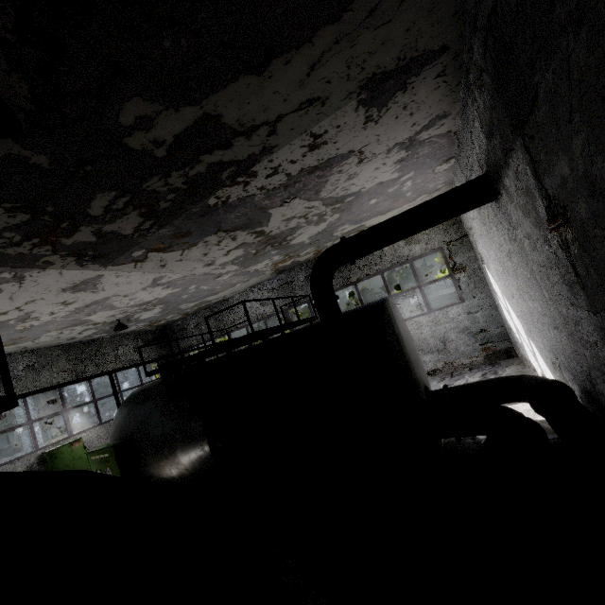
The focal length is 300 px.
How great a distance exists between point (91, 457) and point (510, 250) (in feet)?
39.0

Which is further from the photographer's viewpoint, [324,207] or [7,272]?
[324,207]

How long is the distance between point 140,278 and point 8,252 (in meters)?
3.77

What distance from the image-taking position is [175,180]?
17.5ft

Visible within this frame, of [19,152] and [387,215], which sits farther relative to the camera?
[387,215]

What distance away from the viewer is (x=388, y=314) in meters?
6.63

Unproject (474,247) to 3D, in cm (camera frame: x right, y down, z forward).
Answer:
(669, -216, 1180)

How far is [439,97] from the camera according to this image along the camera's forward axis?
563cm

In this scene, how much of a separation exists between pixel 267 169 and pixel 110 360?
15198 mm

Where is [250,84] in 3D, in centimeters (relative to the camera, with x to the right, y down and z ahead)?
(-67, -285, 396)

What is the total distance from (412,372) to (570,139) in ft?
16.3

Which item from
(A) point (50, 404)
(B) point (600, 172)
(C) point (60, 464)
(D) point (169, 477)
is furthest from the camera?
(A) point (50, 404)

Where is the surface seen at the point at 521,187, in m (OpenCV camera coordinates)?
(3.30, -1.73, 4.56)

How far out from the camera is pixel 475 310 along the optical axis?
12234 millimetres

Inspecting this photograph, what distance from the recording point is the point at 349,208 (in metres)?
9.79

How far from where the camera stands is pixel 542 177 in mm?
3754

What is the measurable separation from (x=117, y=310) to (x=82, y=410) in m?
31.4

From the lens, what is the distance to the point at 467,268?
1227 cm

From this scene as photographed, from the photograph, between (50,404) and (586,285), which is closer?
(586,285)

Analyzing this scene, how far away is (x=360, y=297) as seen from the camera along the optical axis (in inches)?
560

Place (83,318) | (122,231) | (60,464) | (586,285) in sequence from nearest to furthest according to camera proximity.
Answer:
1. (586,285)
2. (122,231)
3. (83,318)
4. (60,464)

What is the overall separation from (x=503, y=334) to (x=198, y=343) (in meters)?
15.9

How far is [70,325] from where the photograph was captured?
1197 cm
